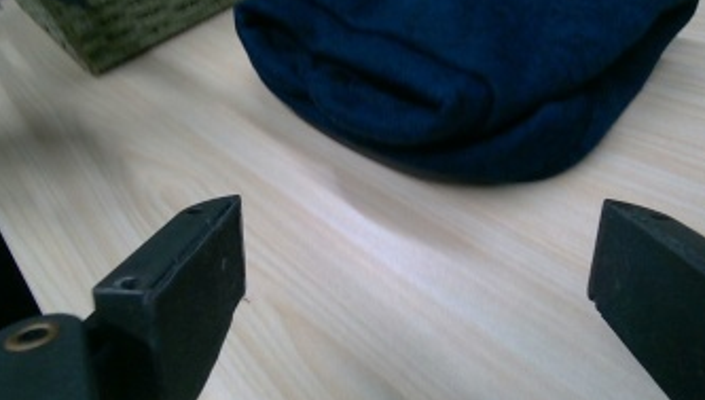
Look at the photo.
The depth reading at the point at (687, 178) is 6.8 in.
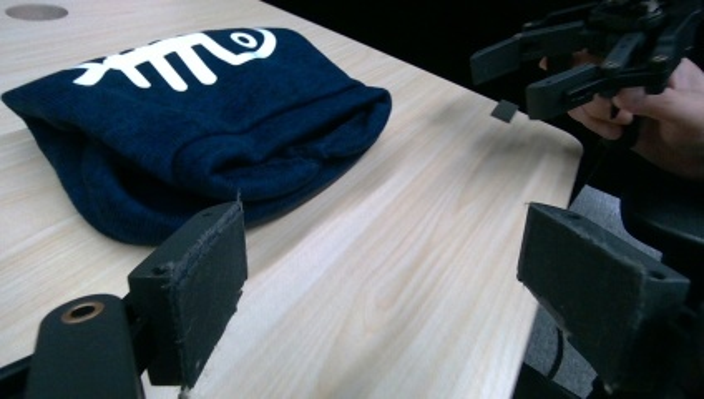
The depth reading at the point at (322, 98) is 9.9 in.
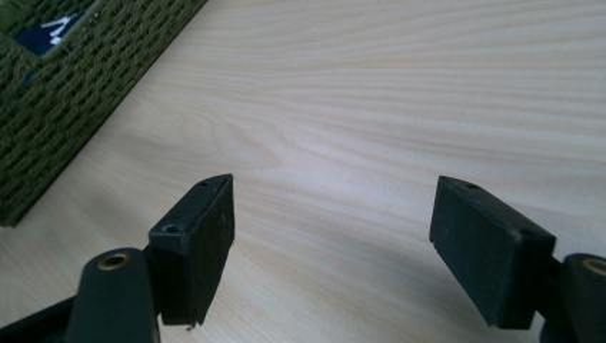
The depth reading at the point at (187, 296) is 2.6 in.
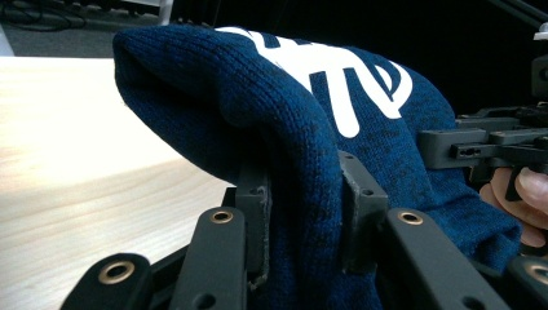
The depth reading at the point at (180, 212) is 11.6 in.
